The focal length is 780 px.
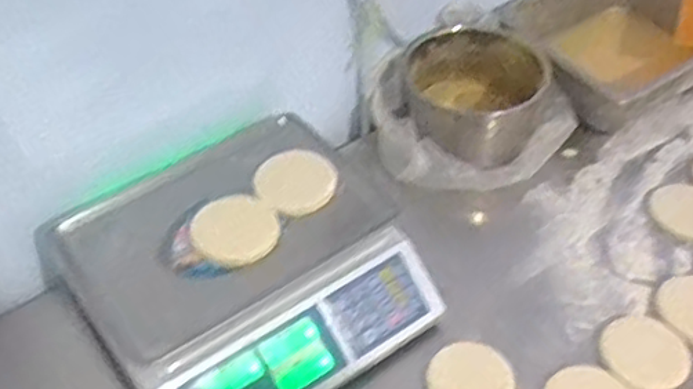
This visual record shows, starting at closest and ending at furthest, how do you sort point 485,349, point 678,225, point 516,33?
point 485,349 → point 678,225 → point 516,33

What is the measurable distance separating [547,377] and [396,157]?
0.362 m

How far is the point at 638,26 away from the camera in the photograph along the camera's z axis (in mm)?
1293

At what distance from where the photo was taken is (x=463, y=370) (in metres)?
0.836

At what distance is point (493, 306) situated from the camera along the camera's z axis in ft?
2.985

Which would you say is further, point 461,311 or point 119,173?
point 119,173

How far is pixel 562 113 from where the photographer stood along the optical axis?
112.8cm

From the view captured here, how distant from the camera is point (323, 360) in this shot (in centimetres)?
83.7

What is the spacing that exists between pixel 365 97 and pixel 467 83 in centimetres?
17.1

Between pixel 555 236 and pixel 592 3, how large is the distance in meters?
0.508

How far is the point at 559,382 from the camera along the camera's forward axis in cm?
84.8

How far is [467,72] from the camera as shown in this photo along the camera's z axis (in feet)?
3.831

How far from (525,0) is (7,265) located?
934 mm

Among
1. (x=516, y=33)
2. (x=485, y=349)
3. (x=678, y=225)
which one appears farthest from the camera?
(x=516, y=33)

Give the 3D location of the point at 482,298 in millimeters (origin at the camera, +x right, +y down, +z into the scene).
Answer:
(160, 122, 914)

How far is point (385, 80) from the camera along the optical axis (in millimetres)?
1102

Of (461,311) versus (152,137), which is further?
(152,137)

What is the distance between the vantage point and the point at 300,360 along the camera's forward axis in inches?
32.63

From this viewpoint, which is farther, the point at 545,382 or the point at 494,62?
the point at 494,62

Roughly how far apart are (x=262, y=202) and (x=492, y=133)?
35.5 centimetres

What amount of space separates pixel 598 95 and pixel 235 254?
568 mm

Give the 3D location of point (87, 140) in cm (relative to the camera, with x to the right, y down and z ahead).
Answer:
(-35.1, -7.4, 106.8)

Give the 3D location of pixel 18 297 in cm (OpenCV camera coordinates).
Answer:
(-43.4, 13.6, 103.8)
